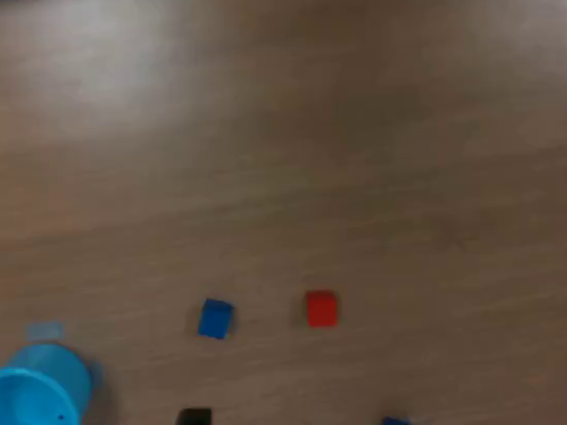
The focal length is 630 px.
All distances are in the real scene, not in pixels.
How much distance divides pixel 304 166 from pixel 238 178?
6.0 cm

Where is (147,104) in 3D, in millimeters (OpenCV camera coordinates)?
(-119, -95, 550)

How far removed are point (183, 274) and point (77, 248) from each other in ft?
0.325

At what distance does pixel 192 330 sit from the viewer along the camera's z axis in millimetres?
593

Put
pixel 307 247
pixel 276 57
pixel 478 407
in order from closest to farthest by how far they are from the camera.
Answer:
1. pixel 276 57
2. pixel 307 247
3. pixel 478 407

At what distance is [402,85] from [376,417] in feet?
1.028

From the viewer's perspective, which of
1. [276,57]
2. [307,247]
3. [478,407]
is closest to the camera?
[276,57]

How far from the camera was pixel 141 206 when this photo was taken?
568 millimetres

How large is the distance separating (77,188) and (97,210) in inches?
1.07

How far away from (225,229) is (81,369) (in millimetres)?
182

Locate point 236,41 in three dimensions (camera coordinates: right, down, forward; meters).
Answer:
(-0.040, -0.147, 0.542)

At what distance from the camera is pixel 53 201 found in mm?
563

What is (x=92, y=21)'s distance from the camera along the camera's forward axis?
0.534 m

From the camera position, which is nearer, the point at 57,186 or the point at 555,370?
the point at 57,186

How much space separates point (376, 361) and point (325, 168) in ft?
0.626

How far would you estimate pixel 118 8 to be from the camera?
1.748ft

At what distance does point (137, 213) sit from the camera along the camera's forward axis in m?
0.569

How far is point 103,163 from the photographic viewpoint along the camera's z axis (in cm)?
55.9

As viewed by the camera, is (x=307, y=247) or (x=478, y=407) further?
(x=478, y=407)

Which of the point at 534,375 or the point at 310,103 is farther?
the point at 534,375

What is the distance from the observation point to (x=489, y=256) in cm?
59.1

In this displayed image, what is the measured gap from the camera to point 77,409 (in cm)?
52.3

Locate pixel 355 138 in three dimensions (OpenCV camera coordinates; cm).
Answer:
(6.4, -6.6, 56.4)
